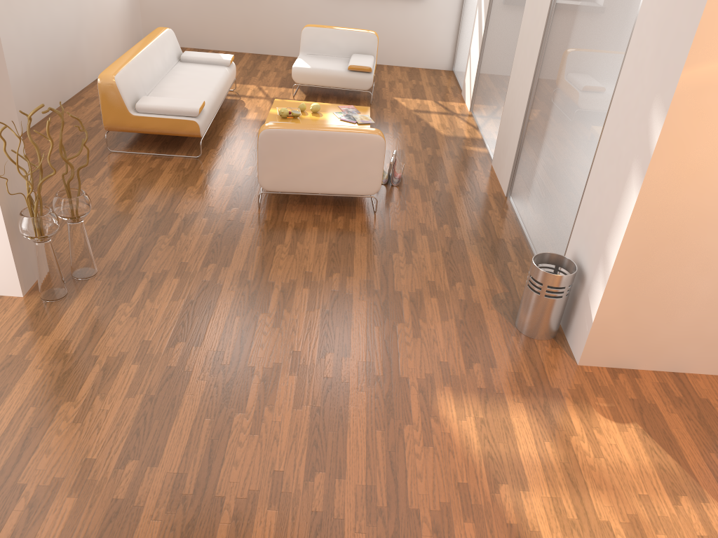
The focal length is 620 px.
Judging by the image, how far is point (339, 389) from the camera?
3.13m

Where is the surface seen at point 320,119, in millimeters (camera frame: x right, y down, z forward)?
(-380, -1462, 6073)

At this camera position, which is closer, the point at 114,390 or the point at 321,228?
the point at 114,390

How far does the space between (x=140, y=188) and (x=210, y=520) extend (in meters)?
3.09

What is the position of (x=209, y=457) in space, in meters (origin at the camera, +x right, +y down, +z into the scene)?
(-0.65, 0.82, 2.71)

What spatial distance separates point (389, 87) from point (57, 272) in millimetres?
5261

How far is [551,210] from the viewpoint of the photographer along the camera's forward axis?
414 cm

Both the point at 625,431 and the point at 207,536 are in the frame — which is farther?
the point at 625,431

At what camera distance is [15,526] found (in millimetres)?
2360

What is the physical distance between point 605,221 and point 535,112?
171cm

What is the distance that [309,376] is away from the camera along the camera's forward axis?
3.19 m

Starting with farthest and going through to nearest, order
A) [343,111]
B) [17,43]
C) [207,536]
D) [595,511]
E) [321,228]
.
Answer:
1. [343,111]
2. [17,43]
3. [321,228]
4. [595,511]
5. [207,536]

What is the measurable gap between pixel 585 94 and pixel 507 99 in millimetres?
1817

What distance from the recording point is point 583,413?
10.3ft

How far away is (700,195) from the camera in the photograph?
114 inches

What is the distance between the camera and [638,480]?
2797 millimetres

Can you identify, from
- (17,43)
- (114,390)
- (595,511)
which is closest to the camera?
(595,511)

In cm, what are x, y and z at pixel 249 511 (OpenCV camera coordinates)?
(-44, 98, 250)

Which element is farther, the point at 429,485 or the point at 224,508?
the point at 429,485

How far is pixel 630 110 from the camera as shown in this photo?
305 centimetres

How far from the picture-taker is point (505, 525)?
2540mm

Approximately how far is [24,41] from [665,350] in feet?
18.5

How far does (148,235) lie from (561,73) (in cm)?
299
